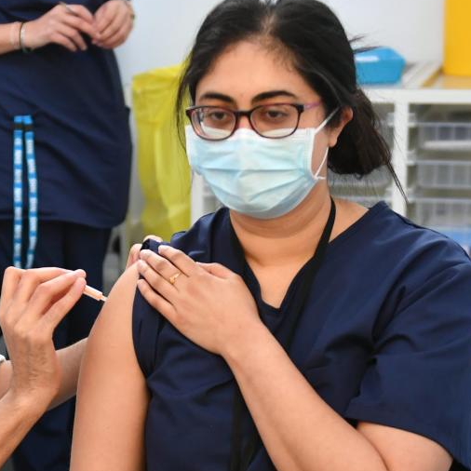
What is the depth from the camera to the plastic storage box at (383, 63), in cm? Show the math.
Opposite edges: (354, 65), (406, 65)
True size across the line of sight ≈ 12.1 cm
Apparent size = 406 - 354 = 52 px
Focal length ≈ 1290 px
Distance = focal length × true size / apparent size = 1290 × 12.1 / 52 = 300.2 cm
